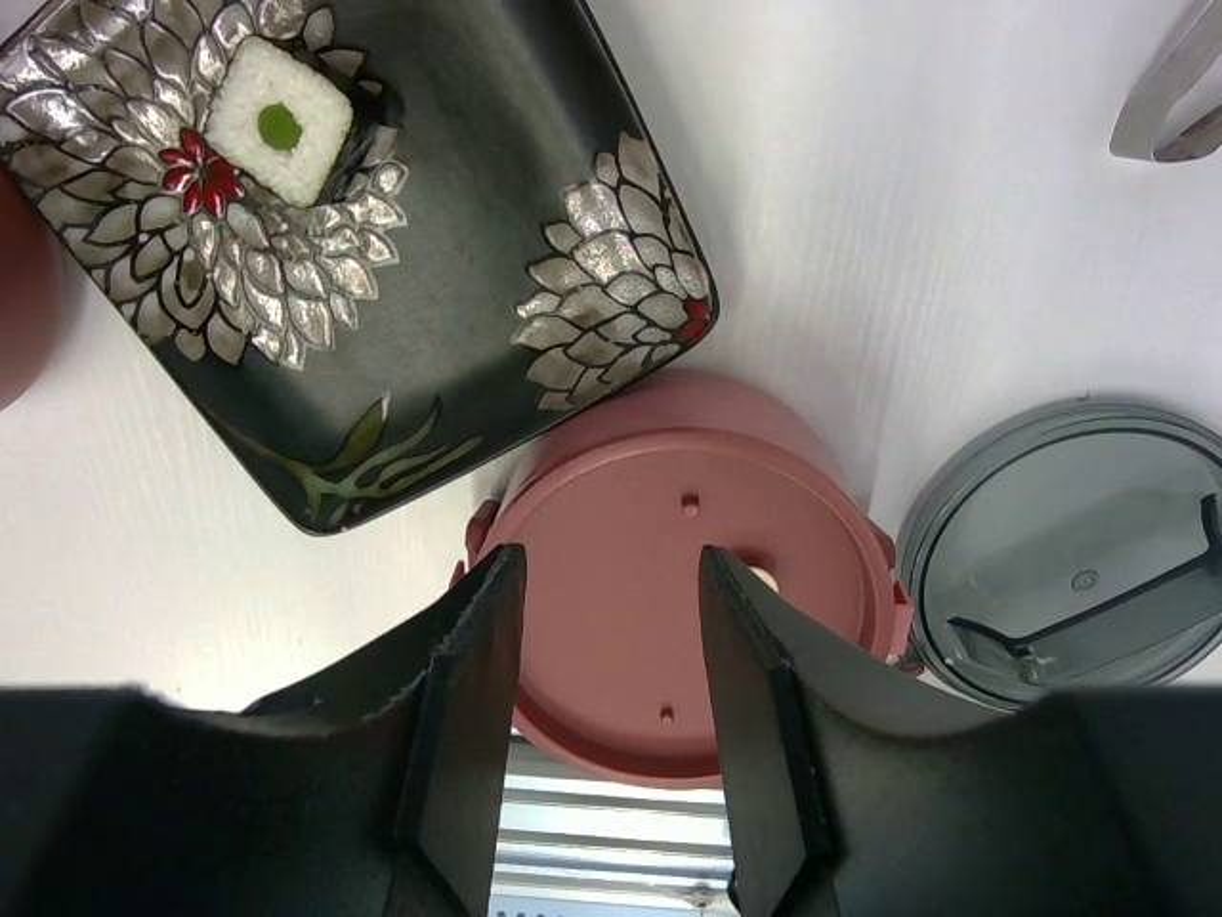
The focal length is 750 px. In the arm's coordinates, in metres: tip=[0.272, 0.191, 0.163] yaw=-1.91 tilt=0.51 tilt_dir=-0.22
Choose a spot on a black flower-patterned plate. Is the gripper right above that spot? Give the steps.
Black flower-patterned plate: pixel (489, 266)
Where the gripper would land: (632, 420)
Error right in the image ≈ -0.054 m
Error up in the image ≈ 0.042 m
Image right, in the arm's axes = (cos(yaw), sin(yaw)) = (cos(-1.91), sin(-1.91)) = (-0.333, -0.943)
Image up, in the arm's axes = (-sin(yaw), cos(yaw)) = (0.943, -0.333)
Move = error right × image right + error up × image up = -0.054 × (-0.333, -0.943) + 0.042 × (0.943, -0.333) = (0.058, 0.037) m
New position = tip + move = (0.272, 0.191) + (0.058, 0.037) = (0.330, 0.228) m
Distance to move = √(0.058² + 0.037²) = 0.069 m
Lined up (within 0.02 m)? 0.069 ≥ 0.02, so no
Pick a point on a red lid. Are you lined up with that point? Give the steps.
Red lid: pixel (613, 526)
Where the gripper would land: (632, 420)
Error right in the image ≈ -0.006 m
Error up in the image ≈ -0.036 m
Image right, in the arm's axes = (cos(yaw), sin(yaw)) = (cos(-1.91), sin(-1.91)) = (-0.333, -0.943)
Image up, in the arm's axes = (-sin(yaw), cos(yaw)) = (0.943, -0.333)
Move = error right × image right + error up × image up = -0.006 × (-0.333, -0.943) + (-0.036) × (0.943, -0.333) = (-0.032, 0.018) m
New position = tip + move = (0.272, 0.191) + (-0.032, 0.018) = (0.240, 0.209) m
Distance to move = √((-0.032)² + 0.018²) = 0.037 m
Lined up (within 0.02 m)? 0.037 ≥ 0.02, so no
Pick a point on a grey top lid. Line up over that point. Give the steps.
Grey top lid: pixel (1062, 543)
Where the gripper would land: (632, 420)
Error right in the image ≈ 0.173 m
Error up in the image ≈ -0.066 m
Image right, in the arm's axes = (cos(yaw), sin(yaw)) = (cos(-1.91), sin(-1.91)) = (-0.333, -0.943)
Image up, in the arm's axes = (-sin(yaw), cos(yaw)) = (0.943, -0.333)
Move = error right × image right + error up × image up = 0.173 × (-0.333, -0.943) + (-0.066) × (0.943, -0.333) = (-0.120, -0.141) m
New position = tip + move = (0.272, 0.191) + (-0.120, -0.141) = (0.152, 0.050) m
Distance to move = √((-0.120)² + (-0.141)²) = 0.185 m
Lined up before the move (within 0.02 m)? 0.185 ≥ 0.02, so no
